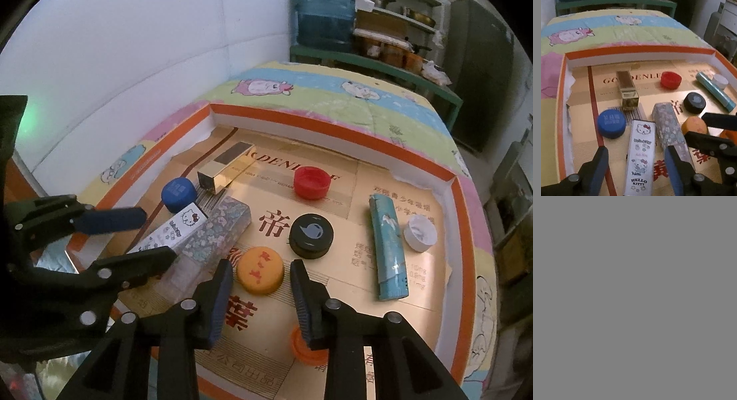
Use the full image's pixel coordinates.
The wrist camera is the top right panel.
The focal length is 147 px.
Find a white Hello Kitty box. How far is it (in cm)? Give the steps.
Pixel: (639, 159)
Endpoints: (627, 158), (654, 160)
Size in pixels = √((654 − 627)² + (160 − 158)²) = 27 px
Actual size ≈ 2.4 cm
Depth = focal length × actual size / size in pixels = 147 × 2.4 / 27 = 13.1 cm
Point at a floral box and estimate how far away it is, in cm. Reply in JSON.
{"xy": [669, 131], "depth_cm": 13.9}
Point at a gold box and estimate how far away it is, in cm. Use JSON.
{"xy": [627, 90], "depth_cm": 16.1}
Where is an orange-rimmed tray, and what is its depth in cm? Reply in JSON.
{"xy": [634, 49], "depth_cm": 22.5}
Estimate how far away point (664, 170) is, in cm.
13.5
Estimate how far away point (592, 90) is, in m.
0.186
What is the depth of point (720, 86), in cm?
22.6
